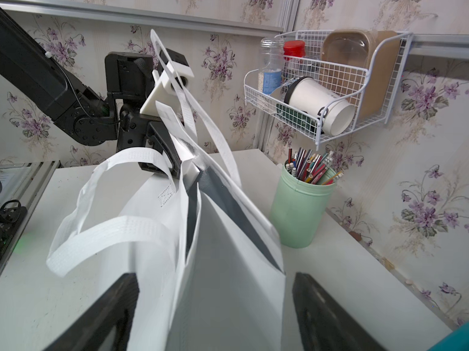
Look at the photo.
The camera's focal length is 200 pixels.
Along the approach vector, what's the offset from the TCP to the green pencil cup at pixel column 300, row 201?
26.2 cm.
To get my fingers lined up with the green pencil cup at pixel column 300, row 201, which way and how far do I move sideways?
Right by 16.5 cm.
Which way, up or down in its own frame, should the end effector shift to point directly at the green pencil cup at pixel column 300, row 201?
Down.
